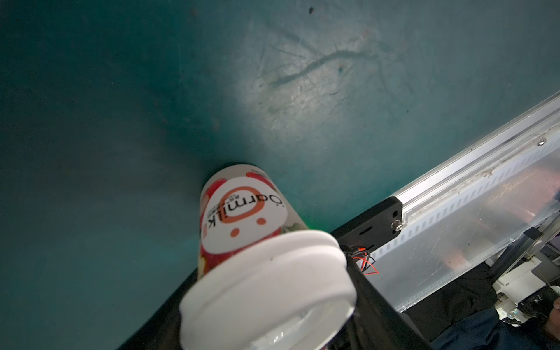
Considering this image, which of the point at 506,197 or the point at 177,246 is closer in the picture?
the point at 177,246

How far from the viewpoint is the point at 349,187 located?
0.167 meters

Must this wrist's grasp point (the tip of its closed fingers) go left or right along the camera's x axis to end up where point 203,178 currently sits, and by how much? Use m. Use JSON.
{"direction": "left", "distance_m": 0.043}

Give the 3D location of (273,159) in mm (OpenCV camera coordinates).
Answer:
(-3, -7, 125)

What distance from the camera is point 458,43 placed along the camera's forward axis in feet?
0.413

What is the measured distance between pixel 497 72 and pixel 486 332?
2.769ft

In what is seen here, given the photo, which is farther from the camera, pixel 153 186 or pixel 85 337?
pixel 85 337

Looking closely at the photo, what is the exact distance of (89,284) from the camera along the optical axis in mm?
127

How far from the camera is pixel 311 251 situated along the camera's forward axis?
0.062 metres

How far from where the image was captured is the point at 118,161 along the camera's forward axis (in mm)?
94

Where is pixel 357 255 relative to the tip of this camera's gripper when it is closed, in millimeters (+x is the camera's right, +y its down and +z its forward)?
(84, 33, 109)

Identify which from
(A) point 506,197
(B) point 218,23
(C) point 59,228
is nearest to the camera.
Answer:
(B) point 218,23

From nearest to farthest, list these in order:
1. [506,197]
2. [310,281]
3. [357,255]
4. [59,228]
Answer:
[310,281]
[59,228]
[357,255]
[506,197]

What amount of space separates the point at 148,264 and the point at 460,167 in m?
0.304

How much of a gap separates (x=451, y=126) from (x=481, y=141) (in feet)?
0.212

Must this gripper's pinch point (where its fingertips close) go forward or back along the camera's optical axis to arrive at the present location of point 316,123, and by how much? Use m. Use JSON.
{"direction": "forward", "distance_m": 0.026}

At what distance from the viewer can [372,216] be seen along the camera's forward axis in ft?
0.630

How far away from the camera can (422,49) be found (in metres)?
0.119

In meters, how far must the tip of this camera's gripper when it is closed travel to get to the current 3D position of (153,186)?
0.080

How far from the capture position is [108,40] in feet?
0.233

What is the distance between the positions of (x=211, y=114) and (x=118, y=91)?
0.037m

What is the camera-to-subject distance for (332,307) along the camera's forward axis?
0.072 metres

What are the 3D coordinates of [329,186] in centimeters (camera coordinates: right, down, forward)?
(4.2, 1.2, 15.8)

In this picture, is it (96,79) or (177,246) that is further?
(177,246)

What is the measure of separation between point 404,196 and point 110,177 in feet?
0.789

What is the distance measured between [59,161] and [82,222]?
3.5cm

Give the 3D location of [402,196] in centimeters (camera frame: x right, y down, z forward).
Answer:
(12.9, 2.5, 20.2)
